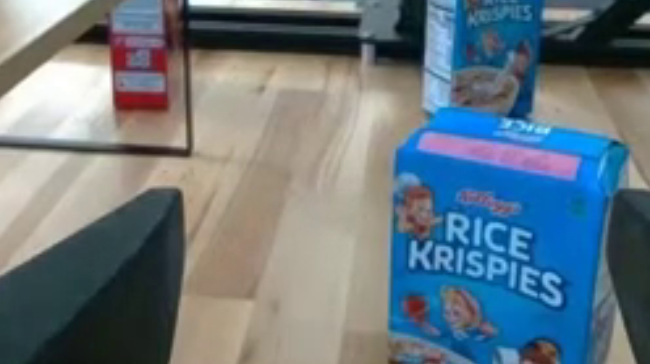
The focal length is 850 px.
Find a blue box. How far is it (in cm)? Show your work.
Location: (507, 291)
Endpoints: (392, 279), (595, 307)
Apparent size = sqrt((595 - 392)^2 + (307 - 279)^2) = 205 px
Actual size ≈ 7.2 cm
Distance from the camera = focal length * actual size / apparent size = 850 * 7.2 / 205 = 29.9 cm
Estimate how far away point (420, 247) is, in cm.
30.4
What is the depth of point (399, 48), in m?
0.76
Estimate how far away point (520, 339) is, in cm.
29.6
